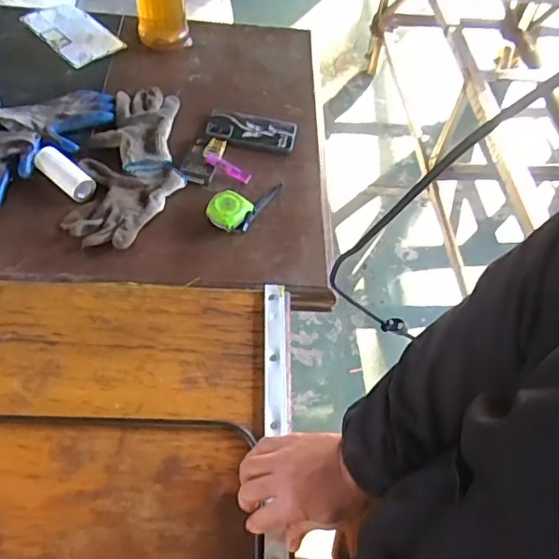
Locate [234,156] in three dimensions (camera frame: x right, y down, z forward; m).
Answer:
(-0.075, -0.205, 0.916)

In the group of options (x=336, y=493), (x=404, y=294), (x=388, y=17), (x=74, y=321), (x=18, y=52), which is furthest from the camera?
(x=388, y=17)

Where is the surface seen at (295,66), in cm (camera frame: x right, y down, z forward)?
(3.1, -40.6, 105.2)

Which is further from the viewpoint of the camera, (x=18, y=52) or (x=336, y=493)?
(x=18, y=52)

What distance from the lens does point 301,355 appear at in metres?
1.554

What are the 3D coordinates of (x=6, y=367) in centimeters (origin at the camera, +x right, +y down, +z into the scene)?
(-34.8, 11.2, 70.3)

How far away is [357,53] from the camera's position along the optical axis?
2.367 metres

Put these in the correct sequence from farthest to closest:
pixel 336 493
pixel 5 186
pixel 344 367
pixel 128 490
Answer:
pixel 344 367
pixel 5 186
pixel 128 490
pixel 336 493

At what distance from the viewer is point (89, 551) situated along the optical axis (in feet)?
1.953

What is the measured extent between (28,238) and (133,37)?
1.701 ft

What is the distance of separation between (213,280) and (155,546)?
352 millimetres

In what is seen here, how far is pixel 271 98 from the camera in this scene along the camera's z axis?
1008mm

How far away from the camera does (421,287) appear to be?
5.750 ft

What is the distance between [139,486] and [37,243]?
15.17 inches

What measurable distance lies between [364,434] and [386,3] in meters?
1.966

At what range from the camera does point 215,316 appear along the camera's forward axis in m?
0.763

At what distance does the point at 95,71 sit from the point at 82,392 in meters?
0.655

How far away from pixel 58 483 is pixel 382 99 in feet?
6.039

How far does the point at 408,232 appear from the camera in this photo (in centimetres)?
183.1

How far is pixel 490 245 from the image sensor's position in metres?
1.825

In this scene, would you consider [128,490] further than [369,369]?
No

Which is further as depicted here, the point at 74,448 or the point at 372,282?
the point at 372,282

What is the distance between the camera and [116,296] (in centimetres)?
77.0
